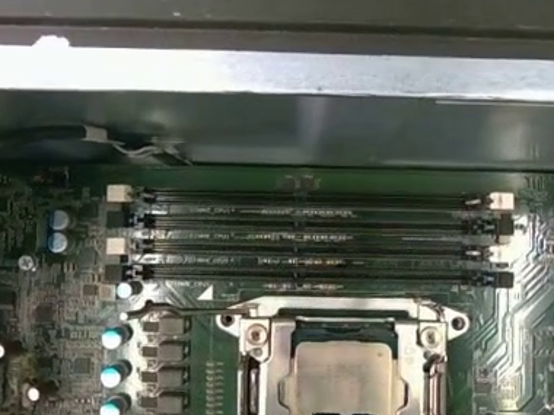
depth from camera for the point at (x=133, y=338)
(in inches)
9.3 inches
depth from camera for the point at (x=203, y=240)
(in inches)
9.3 inches
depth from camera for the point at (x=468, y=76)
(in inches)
3.5 inches
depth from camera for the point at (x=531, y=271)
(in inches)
9.1 inches
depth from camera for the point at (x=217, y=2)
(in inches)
3.5 inches
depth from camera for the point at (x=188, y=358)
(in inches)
9.2 inches
